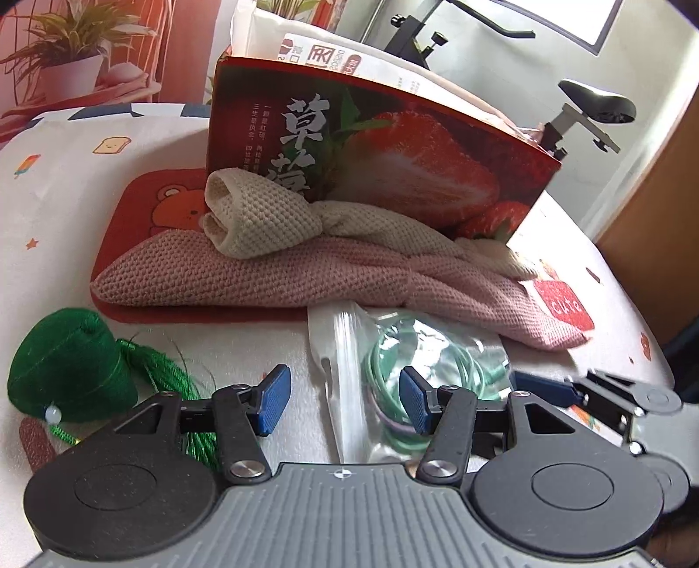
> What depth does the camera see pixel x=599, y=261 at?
43 cm
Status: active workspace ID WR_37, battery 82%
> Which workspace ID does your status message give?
The workspace ID is WR_37.
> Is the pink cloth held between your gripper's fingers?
No, it isn't.
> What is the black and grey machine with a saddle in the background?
It looks like an exercise bike.
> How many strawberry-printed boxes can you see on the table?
There is one strawberry-printed box on the table.
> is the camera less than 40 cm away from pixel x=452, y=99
yes
